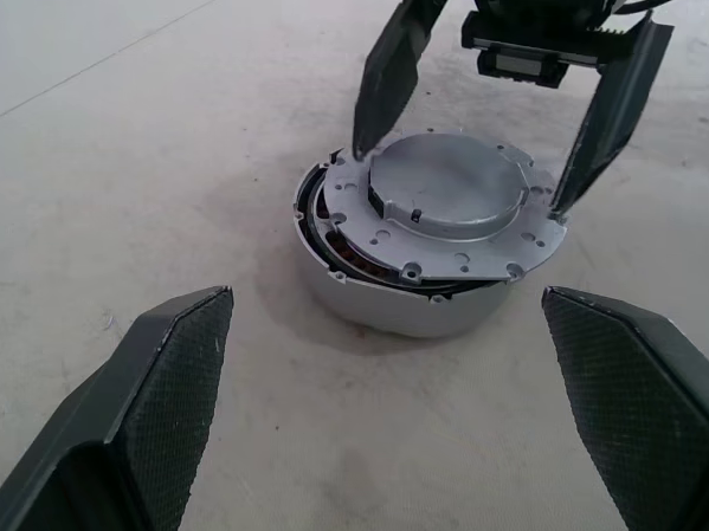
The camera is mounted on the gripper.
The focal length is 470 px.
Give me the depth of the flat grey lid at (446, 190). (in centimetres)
16.9
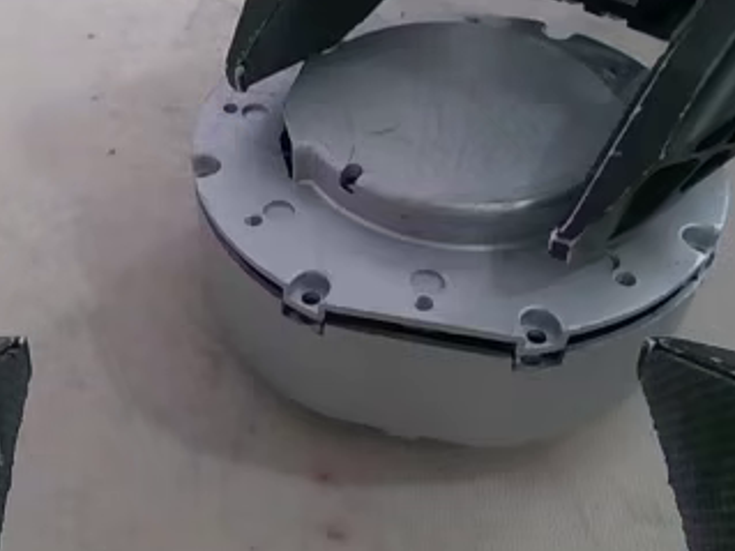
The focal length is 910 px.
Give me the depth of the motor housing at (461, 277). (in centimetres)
14.1
